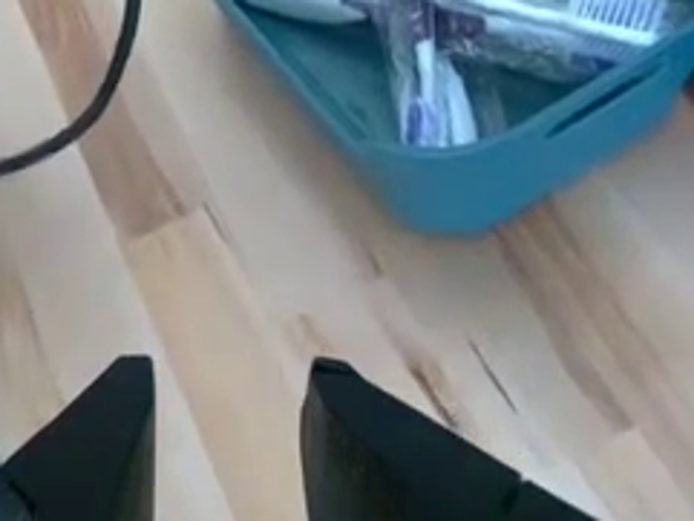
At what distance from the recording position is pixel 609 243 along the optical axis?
359mm

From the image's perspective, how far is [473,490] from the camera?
0.077m

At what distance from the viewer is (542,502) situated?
76 mm

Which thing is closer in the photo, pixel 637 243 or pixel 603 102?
pixel 603 102

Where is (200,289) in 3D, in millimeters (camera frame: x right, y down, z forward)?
(-58, 11, 364)

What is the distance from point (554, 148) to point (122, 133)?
182 millimetres

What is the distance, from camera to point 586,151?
0.349 m

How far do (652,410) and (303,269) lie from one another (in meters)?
0.127

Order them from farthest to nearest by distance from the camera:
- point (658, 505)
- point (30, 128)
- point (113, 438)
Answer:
point (30, 128) > point (658, 505) > point (113, 438)

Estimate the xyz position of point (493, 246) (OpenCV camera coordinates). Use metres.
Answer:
(0.051, -0.005, 0.362)

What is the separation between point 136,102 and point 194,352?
0.414 ft

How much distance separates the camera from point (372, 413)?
9.2 cm

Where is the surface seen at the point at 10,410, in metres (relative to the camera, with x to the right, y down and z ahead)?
(-0.130, 0.059, 0.346)

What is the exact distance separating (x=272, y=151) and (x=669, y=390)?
0.170 meters

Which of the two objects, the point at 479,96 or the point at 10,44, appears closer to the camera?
the point at 479,96

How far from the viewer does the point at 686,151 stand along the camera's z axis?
37.3cm

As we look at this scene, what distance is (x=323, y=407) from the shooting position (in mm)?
96

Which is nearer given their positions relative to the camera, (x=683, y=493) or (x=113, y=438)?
(x=113, y=438)

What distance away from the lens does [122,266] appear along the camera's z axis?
372 mm

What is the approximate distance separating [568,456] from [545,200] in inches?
3.80

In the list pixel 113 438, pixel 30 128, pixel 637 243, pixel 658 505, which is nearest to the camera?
pixel 113 438

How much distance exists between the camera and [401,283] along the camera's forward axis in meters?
0.358

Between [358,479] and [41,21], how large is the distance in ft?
1.334
